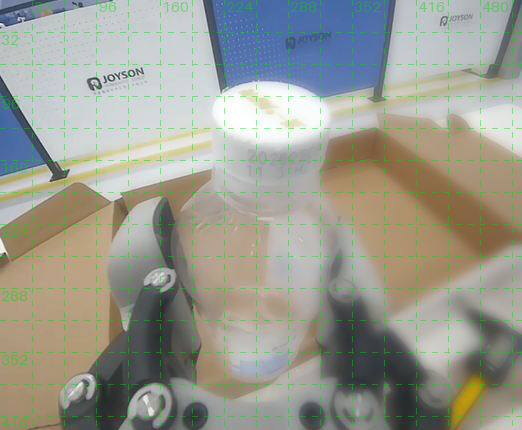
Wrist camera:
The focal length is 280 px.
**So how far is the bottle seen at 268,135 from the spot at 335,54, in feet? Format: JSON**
{"answer_ft": 9.0}

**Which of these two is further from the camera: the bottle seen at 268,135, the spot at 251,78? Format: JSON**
{"answer": "spot at 251,78"}

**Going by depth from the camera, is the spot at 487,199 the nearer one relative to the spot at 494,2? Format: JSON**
{"answer": true}

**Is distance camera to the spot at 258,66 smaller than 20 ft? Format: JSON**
{"answer": true}

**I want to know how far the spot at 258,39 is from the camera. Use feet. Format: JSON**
{"answer_ft": 7.0}

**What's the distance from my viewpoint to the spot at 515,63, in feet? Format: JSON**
{"answer_ft": 8.8}

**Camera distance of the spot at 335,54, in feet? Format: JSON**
{"answer_ft": 7.8}

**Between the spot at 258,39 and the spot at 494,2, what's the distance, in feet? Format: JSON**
{"answer_ft": 7.4}

